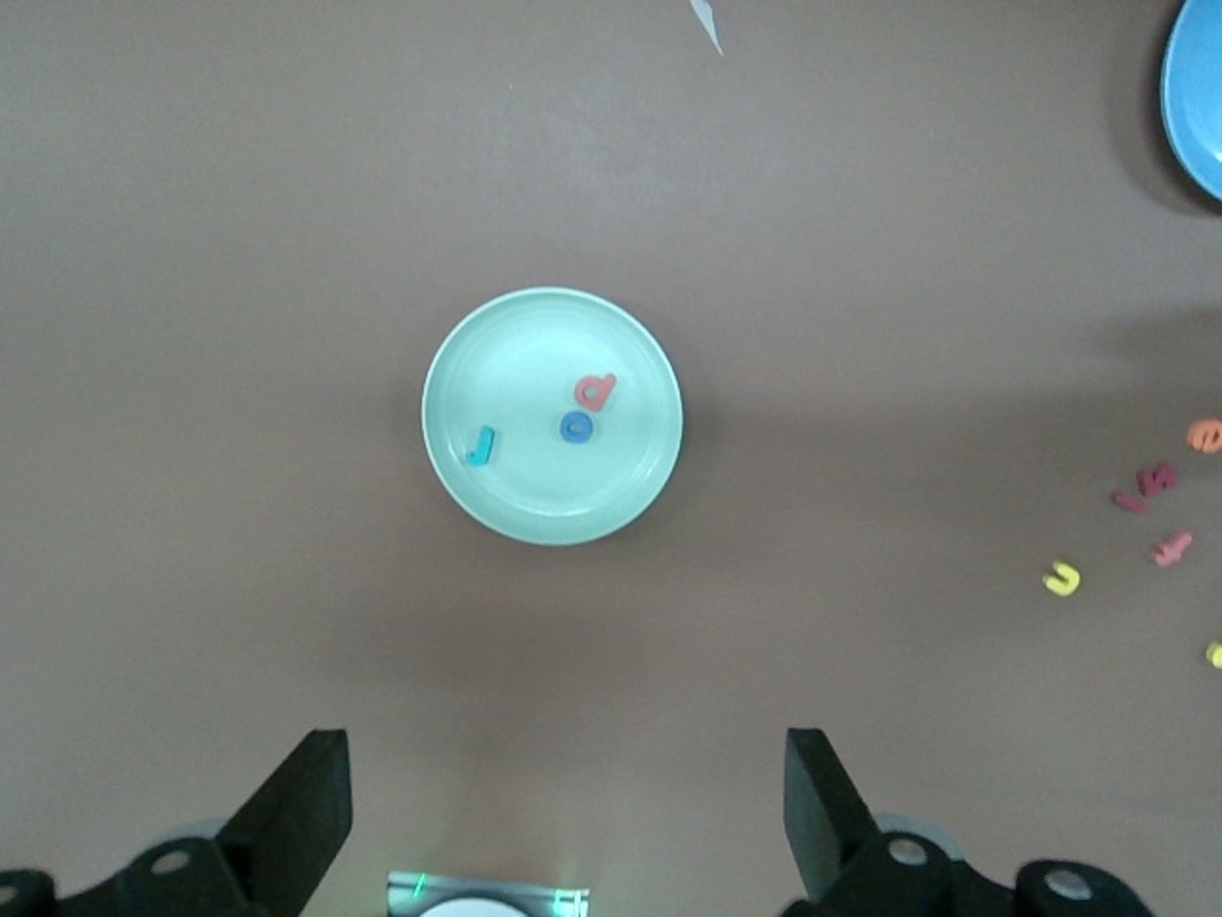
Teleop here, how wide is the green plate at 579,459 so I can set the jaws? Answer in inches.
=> 7.7
